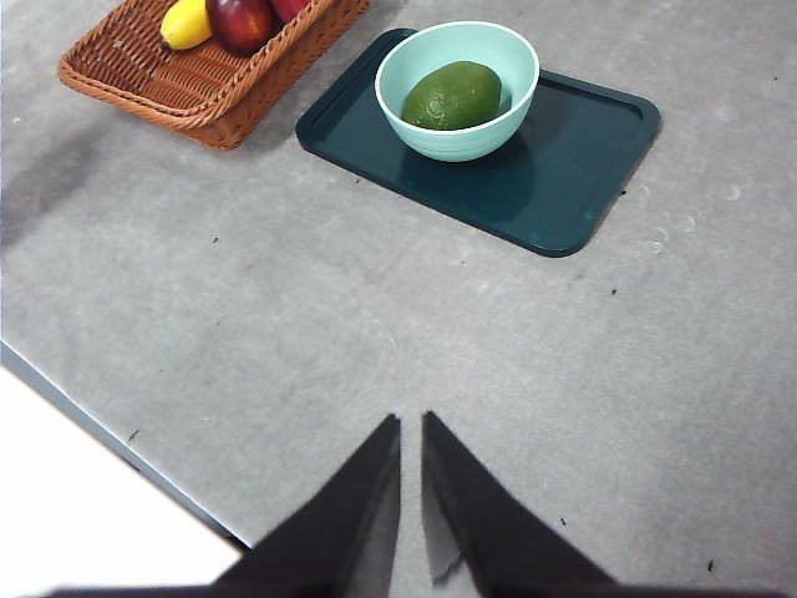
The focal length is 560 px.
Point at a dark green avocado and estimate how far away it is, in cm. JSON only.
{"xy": [455, 95], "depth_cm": 40.9}
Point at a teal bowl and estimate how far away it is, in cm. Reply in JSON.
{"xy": [509, 121], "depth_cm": 39.3}
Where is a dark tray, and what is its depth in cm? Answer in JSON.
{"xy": [561, 175], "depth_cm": 42.3}
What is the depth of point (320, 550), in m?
0.07
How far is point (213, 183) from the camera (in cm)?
47.5
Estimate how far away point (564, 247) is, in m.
0.39
